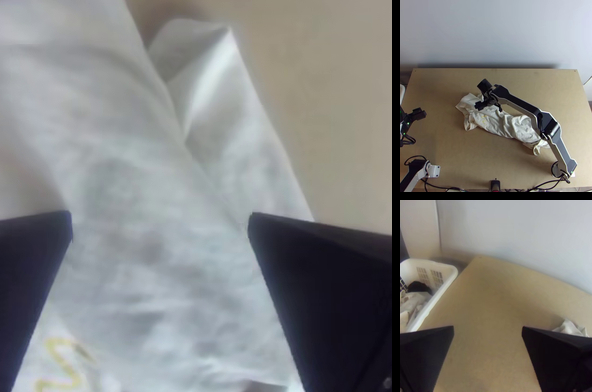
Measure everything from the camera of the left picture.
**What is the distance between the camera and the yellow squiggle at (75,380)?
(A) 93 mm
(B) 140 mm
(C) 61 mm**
B

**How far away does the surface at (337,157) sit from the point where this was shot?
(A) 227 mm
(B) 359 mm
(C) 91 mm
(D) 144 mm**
D

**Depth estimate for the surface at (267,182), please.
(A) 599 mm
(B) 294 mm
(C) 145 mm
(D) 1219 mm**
C

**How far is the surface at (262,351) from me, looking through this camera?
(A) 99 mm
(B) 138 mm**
B

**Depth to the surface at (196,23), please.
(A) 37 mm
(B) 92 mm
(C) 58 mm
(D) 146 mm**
D

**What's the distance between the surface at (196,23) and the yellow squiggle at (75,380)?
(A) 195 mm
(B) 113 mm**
A

